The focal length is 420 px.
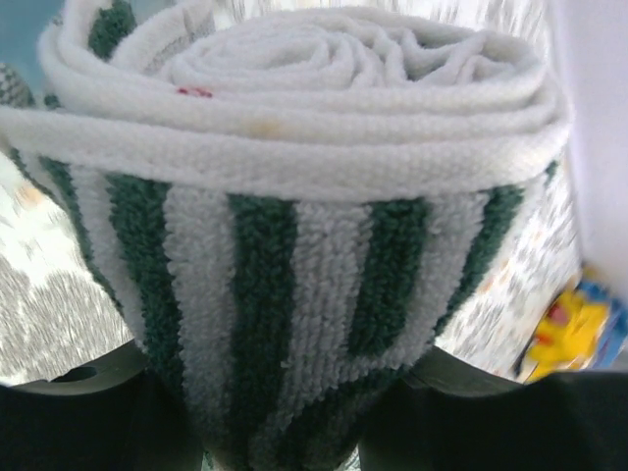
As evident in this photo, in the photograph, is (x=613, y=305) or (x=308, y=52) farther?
(x=613, y=305)

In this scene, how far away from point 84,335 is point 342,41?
270mm

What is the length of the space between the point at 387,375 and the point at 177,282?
40mm

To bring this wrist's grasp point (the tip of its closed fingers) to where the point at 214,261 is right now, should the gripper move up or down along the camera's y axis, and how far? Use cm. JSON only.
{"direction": "up", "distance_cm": 1.7}

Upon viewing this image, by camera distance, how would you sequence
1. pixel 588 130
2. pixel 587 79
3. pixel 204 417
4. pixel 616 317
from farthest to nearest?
pixel 616 317 → pixel 588 130 → pixel 587 79 → pixel 204 417

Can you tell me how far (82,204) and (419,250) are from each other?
0.161 feet

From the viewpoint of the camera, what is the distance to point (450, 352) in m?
0.58

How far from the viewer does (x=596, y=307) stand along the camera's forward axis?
0.69m

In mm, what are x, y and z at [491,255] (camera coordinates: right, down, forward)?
(27, 3, 65)

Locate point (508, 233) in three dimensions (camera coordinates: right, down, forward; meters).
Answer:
(0.029, 0.000, 0.064)

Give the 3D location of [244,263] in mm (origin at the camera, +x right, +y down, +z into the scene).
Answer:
(-10, 4, 60)

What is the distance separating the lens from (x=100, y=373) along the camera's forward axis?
7.2cm

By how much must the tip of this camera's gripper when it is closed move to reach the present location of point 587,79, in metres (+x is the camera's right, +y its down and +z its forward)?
(0.317, -0.196, 0.339)

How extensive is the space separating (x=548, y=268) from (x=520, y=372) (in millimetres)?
210

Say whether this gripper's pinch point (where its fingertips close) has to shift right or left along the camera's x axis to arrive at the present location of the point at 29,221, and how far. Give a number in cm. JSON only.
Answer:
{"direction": "left", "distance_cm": 14.6}

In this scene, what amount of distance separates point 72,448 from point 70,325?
24.8cm

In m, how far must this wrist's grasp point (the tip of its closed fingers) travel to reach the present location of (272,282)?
0.09

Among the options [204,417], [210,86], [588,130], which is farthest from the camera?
[588,130]

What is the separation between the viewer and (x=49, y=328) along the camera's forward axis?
0.25 m

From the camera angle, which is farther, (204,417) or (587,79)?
(587,79)

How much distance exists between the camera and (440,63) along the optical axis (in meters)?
0.07

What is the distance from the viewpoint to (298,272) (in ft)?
0.20

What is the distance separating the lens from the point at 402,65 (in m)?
0.07

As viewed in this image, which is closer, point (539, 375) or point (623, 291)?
point (539, 375)

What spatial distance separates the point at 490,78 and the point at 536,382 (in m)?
0.04

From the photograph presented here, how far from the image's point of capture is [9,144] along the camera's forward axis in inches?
2.27

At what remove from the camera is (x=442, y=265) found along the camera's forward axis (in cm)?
6.4
